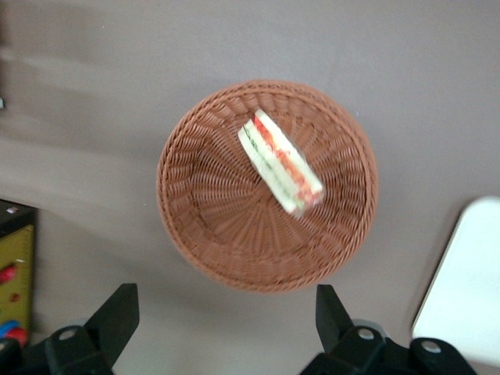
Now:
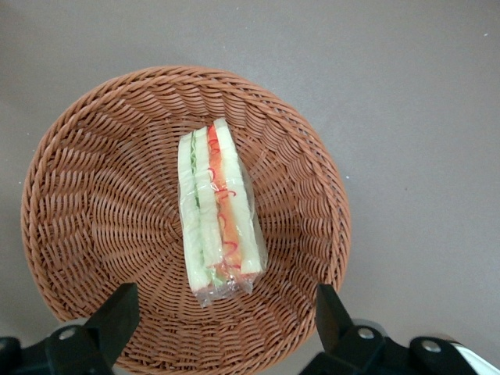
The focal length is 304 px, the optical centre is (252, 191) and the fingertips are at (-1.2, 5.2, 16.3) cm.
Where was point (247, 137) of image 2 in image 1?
[279, 115]
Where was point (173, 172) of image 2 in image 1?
[240, 157]
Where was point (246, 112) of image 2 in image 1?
[273, 99]
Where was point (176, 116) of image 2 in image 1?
[228, 120]
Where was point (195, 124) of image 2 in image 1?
[242, 120]
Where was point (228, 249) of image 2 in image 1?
[300, 183]
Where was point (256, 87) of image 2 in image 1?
[275, 81]
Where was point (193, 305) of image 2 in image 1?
[285, 240]
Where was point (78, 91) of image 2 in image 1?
[159, 130]
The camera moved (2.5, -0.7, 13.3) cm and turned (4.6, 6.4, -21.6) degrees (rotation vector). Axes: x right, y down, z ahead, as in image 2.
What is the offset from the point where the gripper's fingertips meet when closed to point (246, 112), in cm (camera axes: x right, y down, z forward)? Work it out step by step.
In image 1: (273, 99)
Lens distortion: small
Corrected for the turn = (273, 99) rotated by (-4.6, -6.4, 21.6) degrees = (267, 133)
Disparity in x = 267 - 246 = 21 px
Pixels from centre = 267 - 252 = 15 px
Depth = (focal length × move right - pixels from centre × move ahead) / disparity = (304 × 2.5 - 15 × 13.3) / 21 = (760 - 199.5) / 21 = 560.5 / 21 = 26.7 cm
Right of the camera = (x - centre x) × depth / focal length = (246 - 252) × 26.7 / 304 = -0.5 cm
Down from the camera = (y - centre y) × depth / focal length = (112 - 191) × 26.7 / 304 = -6.9 cm
From the fingertips = (right, down, depth) - fingertips = (-0.5, -6.9, 26.7) - (-1.2, 5.2, 16.3) = (0.7, -12.1, 10.4) cm
Between the fingers? no
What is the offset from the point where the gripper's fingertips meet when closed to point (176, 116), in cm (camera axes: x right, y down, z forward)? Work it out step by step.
In image 1: (228, 120)
Lens distortion: small
Corrected for the turn = (228, 120) rotated by (-4.6, -6.4, 21.6) degrees = (218, 134)
Disparity in x = 218 - 176 = 42 px
Pixels from centre = 218 - 252 = -34 px
Depth = (focal length × move right - pixels from centre × move ahead) / disparity = (304 × 2.5 - (-34) × 13.3) / 42 = (760 - (-452.2)) / 42 = 1212.2 / 42 = 28.9 cm
Right of the camera = (x - centre x) × depth / focal length = (176 - 252) × 28.9 / 304 = -7.2 cm
Down from the camera = (y - centre y) × depth / focal length = (116 - 191) × 28.9 / 304 = -7.1 cm
From the fingertips = (right, down, depth) - fingertips = (-7.2, -7.1, 28.9) - (-1.2, 5.2, 16.3) = (-6.0, -12.3, 12.6) cm
Between the fingers? no
